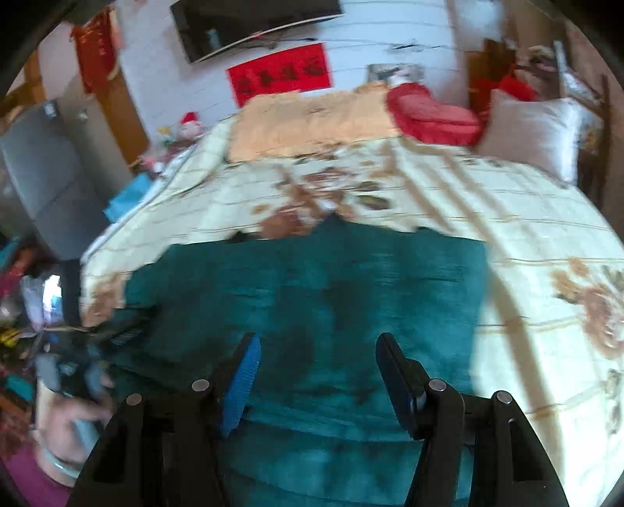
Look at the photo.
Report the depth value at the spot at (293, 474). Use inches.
I'd say 5.2 inches.
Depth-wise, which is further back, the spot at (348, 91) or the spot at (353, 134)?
It's the spot at (348, 91).
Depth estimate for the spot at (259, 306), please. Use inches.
That's 8.6 inches.
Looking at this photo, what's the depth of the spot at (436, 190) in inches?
About 14.1 inches.
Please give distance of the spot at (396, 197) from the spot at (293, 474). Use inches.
About 15.7 inches apart.
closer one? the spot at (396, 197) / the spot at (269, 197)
That would be the spot at (396, 197).
